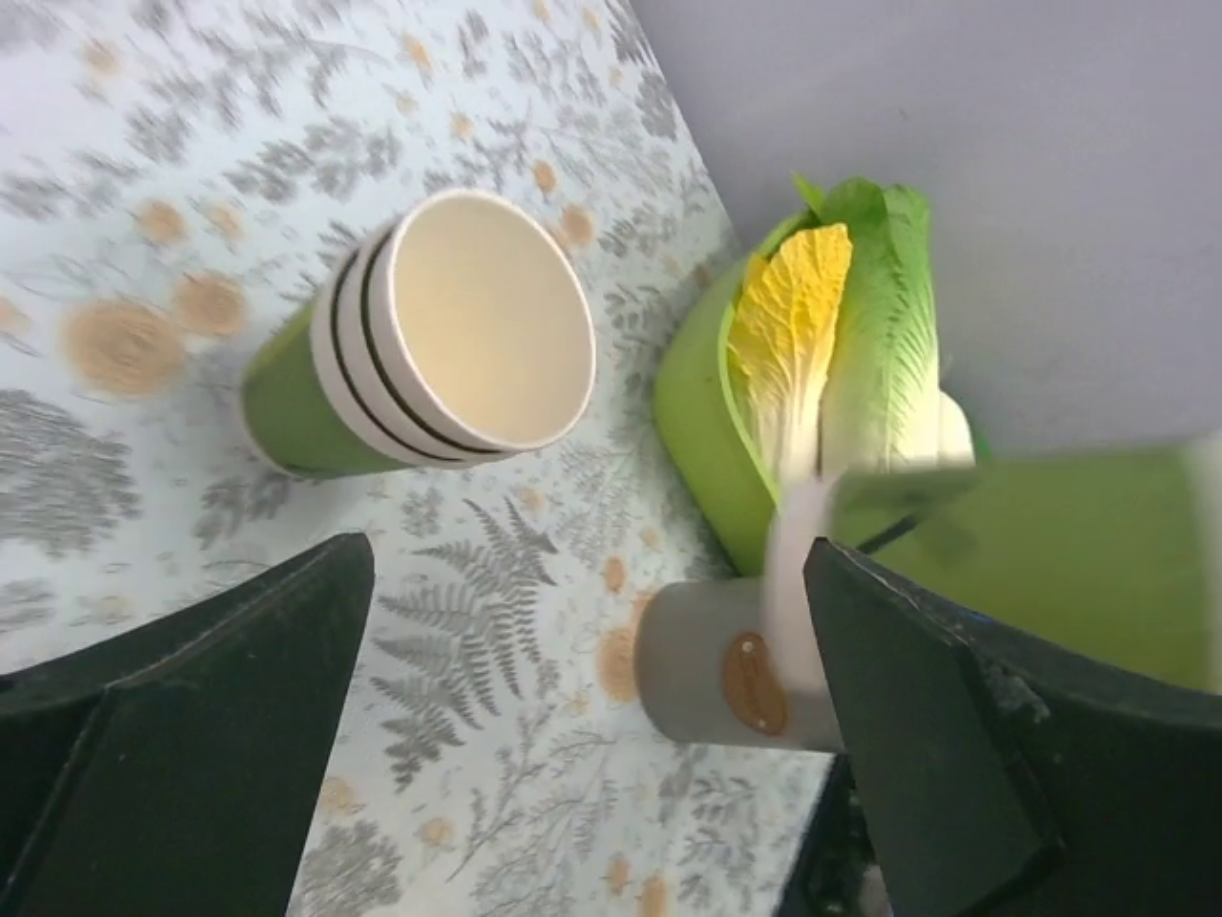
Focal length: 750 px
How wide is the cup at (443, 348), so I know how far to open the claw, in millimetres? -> I'd estimate 77 mm.
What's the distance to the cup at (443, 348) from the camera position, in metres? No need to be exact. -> It's roughly 0.24 m from the lens.
